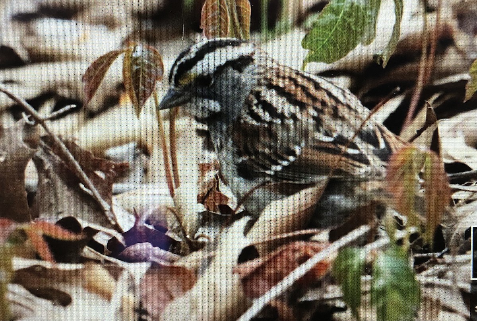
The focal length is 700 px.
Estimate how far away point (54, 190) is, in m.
0.262
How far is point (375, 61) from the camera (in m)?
0.248
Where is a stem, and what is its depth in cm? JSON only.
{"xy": [164, 146], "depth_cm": 25.6}
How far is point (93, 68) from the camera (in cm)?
25.0
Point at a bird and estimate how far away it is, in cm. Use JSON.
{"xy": [281, 129], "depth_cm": 25.1}
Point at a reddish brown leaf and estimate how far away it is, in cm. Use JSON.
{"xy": [280, 267], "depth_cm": 23.3}
